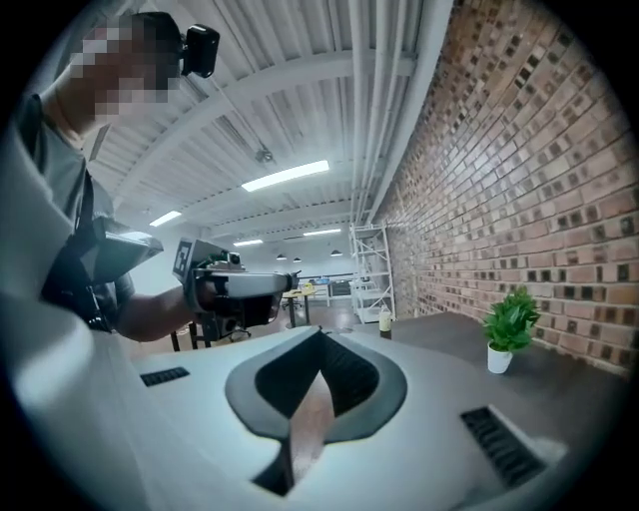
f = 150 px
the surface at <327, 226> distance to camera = 460 centimetres
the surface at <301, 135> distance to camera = 171 centimetres
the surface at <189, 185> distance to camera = 224 centimetres
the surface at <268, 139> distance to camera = 170 centimetres
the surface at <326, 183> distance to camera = 247 centimetres
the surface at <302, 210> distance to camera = 399 centimetres
